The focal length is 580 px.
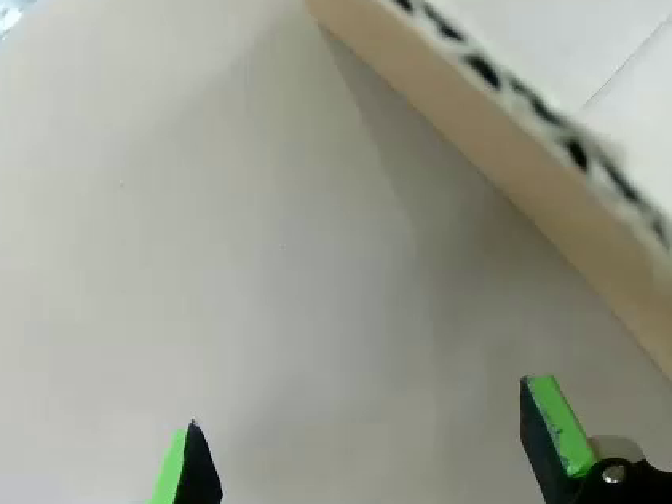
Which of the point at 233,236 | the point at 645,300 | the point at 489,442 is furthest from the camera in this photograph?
the point at 233,236

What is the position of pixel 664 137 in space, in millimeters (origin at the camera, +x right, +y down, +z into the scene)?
(152, -50, 232)

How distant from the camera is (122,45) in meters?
0.286

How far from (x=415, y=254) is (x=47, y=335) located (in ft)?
0.639

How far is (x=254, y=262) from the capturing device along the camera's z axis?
0.858ft

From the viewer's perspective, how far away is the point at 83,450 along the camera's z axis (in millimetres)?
269

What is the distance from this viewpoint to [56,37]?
0.971 feet

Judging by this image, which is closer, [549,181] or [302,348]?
[549,181]

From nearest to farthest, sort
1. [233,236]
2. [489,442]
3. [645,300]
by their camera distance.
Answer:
[645,300], [489,442], [233,236]

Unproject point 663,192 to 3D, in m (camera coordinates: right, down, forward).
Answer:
(0.147, -0.025, 0.230)

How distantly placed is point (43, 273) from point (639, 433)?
30.4cm

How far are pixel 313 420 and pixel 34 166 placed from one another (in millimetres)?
204

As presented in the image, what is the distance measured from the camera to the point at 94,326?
10.79 inches

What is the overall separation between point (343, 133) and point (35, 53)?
19.7cm

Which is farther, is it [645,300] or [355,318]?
[355,318]

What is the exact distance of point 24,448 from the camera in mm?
276

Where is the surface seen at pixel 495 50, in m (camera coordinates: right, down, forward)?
(0.075, -0.092, 0.249)

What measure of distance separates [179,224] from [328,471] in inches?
5.32

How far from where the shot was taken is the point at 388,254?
0.251 meters

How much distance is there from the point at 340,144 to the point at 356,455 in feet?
0.459

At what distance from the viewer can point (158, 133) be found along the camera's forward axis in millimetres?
277

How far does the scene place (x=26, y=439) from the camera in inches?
10.87

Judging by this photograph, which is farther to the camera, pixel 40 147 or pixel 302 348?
pixel 40 147
